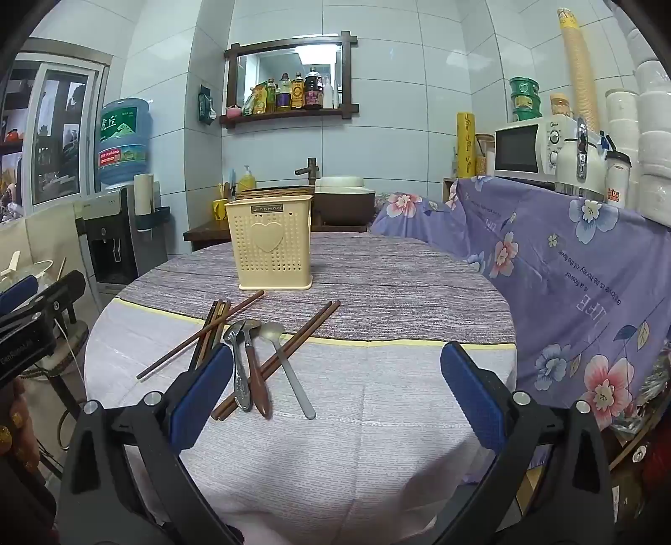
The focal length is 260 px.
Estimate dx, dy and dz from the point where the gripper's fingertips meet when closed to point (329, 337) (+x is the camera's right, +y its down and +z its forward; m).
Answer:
(-0.009, 0.048, 0.185)

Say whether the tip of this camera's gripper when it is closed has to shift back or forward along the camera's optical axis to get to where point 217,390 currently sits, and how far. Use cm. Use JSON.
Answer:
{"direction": "back", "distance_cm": 4.4}

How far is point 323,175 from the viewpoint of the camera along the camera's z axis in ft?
4.43

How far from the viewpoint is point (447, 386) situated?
0.22 metres

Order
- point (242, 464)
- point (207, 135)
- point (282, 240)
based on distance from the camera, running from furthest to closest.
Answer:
point (207, 135) > point (282, 240) > point (242, 464)

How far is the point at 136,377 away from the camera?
8.23 inches

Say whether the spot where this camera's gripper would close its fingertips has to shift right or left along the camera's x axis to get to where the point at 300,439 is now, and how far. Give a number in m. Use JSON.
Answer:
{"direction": "left", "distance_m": 0.030}

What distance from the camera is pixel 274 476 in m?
0.14

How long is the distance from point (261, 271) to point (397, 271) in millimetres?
266

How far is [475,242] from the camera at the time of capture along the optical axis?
37.84 inches

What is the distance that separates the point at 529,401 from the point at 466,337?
0.26m

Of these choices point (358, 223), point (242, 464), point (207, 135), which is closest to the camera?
point (242, 464)

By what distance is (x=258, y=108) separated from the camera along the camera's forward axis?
1.13m

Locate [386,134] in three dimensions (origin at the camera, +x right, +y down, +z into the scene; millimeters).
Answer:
(273, -744, 1263)

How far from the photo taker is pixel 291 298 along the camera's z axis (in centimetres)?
41.3

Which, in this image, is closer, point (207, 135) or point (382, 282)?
point (382, 282)

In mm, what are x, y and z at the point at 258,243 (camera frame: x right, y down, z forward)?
(-128, -44, 413)

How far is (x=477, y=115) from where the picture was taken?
113.3cm

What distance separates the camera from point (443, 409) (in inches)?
7.65

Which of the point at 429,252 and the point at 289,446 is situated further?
the point at 429,252

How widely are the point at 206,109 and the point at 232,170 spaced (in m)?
0.42

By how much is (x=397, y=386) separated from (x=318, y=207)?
84.4 centimetres

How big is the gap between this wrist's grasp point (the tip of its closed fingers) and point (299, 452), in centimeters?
11.3

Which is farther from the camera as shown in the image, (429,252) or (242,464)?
(429,252)

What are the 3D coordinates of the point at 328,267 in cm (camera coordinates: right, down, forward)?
(-1.7, -0.5, 54.3)

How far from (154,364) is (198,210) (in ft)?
3.52

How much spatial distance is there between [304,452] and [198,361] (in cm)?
16.8
